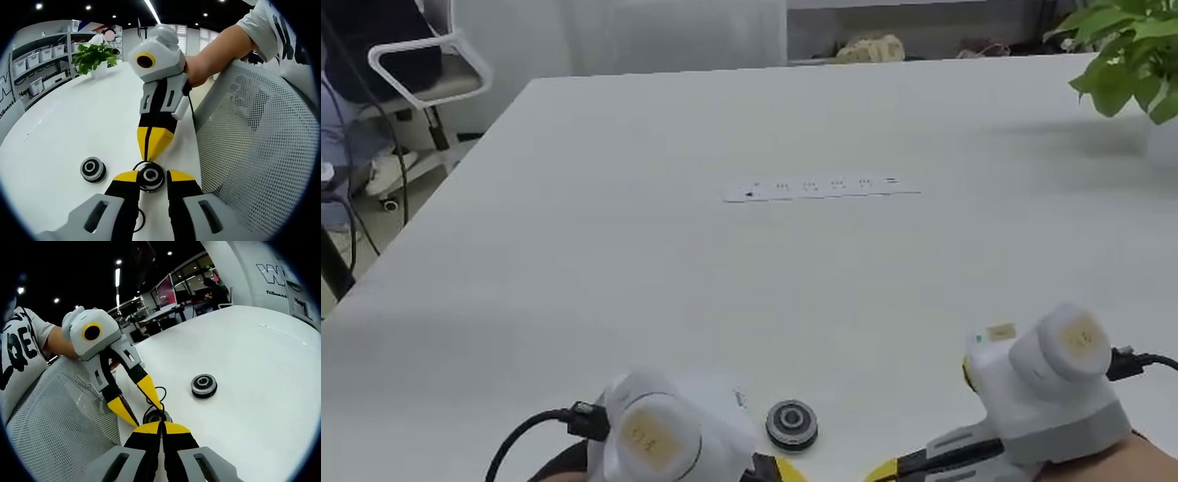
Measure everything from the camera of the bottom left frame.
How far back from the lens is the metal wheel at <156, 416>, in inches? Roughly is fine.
6 inches
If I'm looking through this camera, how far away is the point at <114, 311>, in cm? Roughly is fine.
409 centimeters
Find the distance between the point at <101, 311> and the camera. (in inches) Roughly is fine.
4 inches
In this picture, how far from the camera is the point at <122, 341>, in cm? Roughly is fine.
16 centimeters
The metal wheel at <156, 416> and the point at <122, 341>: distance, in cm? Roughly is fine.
13 centimeters
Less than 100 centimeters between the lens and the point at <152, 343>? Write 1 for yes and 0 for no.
1
